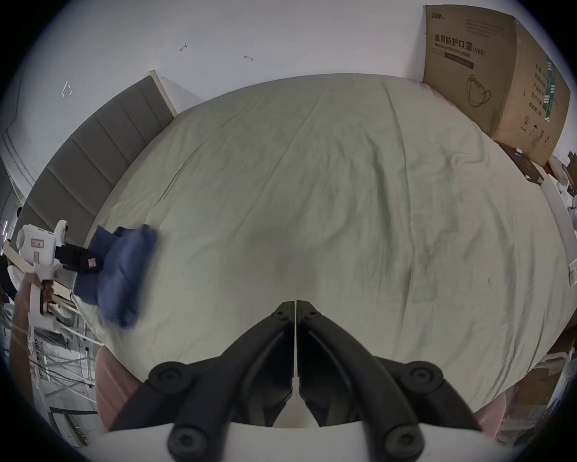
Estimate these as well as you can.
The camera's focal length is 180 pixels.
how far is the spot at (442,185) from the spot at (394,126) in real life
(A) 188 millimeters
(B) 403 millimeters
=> A
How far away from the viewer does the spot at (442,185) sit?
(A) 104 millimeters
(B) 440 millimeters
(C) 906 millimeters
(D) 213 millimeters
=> D
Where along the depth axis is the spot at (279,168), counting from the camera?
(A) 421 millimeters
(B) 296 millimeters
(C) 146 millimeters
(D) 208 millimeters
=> B
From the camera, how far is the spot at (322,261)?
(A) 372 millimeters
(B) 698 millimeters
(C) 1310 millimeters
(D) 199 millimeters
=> D
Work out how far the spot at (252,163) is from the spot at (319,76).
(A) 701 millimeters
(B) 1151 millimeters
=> A
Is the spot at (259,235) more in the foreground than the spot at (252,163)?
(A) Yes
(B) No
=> A
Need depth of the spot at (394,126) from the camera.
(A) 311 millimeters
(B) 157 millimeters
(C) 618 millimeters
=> A
